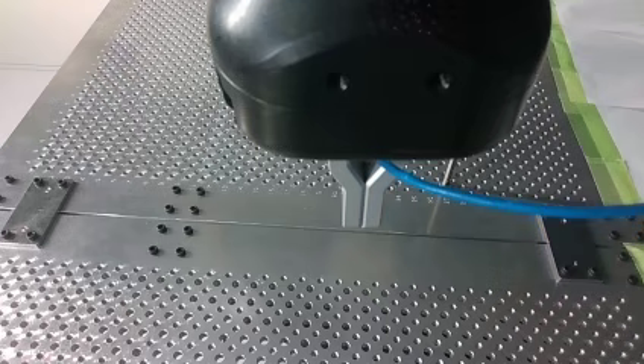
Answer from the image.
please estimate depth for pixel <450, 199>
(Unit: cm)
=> ~57.7 centimetres
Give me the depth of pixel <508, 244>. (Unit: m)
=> ~0.534 metres
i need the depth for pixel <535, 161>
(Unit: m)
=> ~0.621 metres
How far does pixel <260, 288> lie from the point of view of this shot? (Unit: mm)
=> ~491 millimetres
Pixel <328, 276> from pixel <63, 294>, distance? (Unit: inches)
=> ~11.0 inches
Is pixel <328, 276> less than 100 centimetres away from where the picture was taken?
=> Yep
